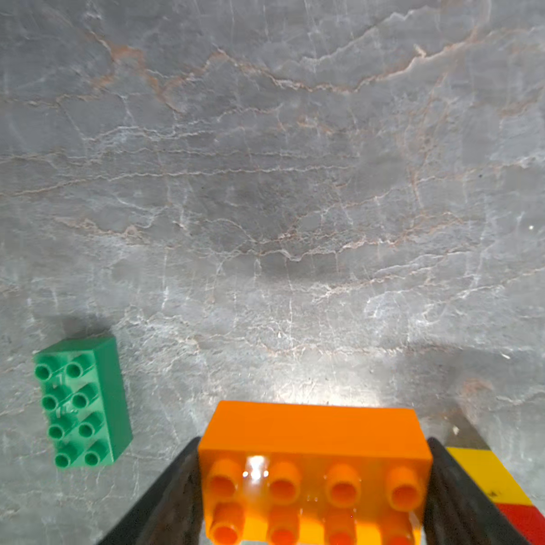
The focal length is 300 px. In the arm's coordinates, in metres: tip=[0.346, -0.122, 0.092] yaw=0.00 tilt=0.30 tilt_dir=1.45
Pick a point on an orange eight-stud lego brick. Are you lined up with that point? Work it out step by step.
Orange eight-stud lego brick: pixel (319, 475)
Spot straight below the gripper: (314, 448)
Error right in the image ≈ 0.001 m
Error up in the image ≈ 0.002 m
Image right, in the arm's axes = (cos(yaw), sin(yaw)) = (cos(0.00), sin(0.00)) = (1.000, 0.000)
Image up, in the arm's axes = (-sin(yaw), cos(yaw)) = (0.000, 1.000)
Move = error right × image right + error up × image up = 0.001 × (1.000, 0.000) + 0.002 × (0.000, 1.000) = (0.001, 0.002) m
Target = tip + move = (0.346, -0.122) + (0.001, 0.002) = (0.347, -0.120) m
Length of the move = √(0.001² + 0.002²) = 0.002 m
Lined up (within 0.02 m)? 0.002 < 0.02, so yes
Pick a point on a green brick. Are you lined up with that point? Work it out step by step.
Green brick: pixel (76, 371)
Spot straight below the gripper: (314, 448)
Error right in the image ≈ -0.122 m
Error up in the image ≈ -0.007 m (measured in the arm's xy plane; from this camera angle, the point appears above the landing spot)
Image right, in the arm's axes = (cos(yaw), sin(yaw)) = (cos(0.00), sin(0.00)) = (1.000, 0.000)
Image up, in the arm's axes = (-sin(yaw), cos(yaw)) = (0.000, 1.000)
Move = error right × image right + error up × image up = -0.122 × (1.000, 0.000) + (-0.007) × (0.000, 1.000) = (-0.122, -0.007) m
Target = tip + move = (0.346, -0.122) + (-0.122, -0.007) = (0.224, -0.129) m
Length of the move = √((-0.122)² + (-0.007)²) = 0.122 m
Lined up (within 0.02 m)? 0.122 ≥ 0.02, so no
